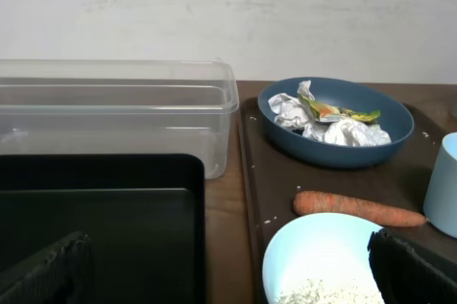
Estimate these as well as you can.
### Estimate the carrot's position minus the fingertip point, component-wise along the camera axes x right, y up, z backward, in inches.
[3.3, -1.2, -8.3]

